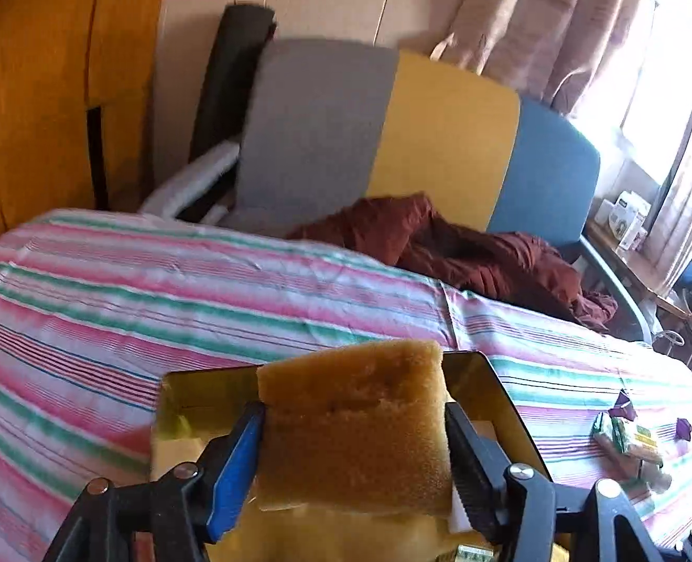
Can you tell how far the tan sponge at (354, 442) is from the camera? Tell me briefly.
Answer:
Roughly 9.0 cm from the viewpoint.
If you stretched a string from the point at (455, 179) straight to the gold tray at (491, 389), how long would it be? Tell me briefly.
Answer:
About 72.8 cm, straight-line.
How far does the gold tray at (491, 389) lie from the point of view of this shot? Answer in a sentence.
Answer:
The depth is 25.1 cm.
So how far away from us is the point at (187, 324) in this picture? Tell me briefly.
Answer:
30.1 cm, roughly.
What depth does the camera see the point at (223, 343) at? Answer in a sentence.
Answer:
It's 29.2 cm away.
